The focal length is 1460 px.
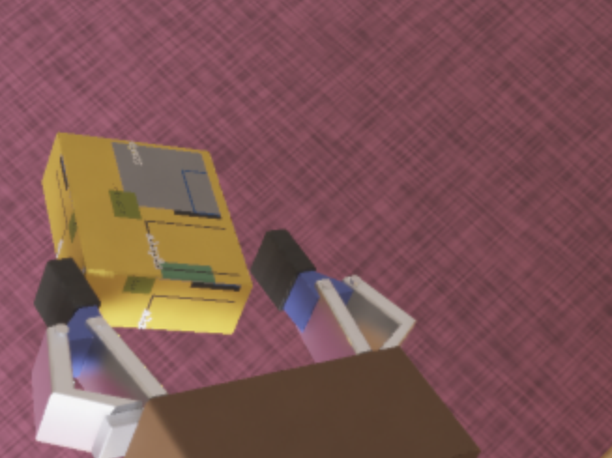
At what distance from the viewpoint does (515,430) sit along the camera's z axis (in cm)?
137.1

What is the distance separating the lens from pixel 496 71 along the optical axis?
1.52 metres

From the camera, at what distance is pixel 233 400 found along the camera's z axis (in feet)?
1.64

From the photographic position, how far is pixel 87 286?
53.2 cm

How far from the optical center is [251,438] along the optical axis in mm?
488

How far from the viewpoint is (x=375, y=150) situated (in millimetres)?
1493

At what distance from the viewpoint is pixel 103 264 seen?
0.54 meters
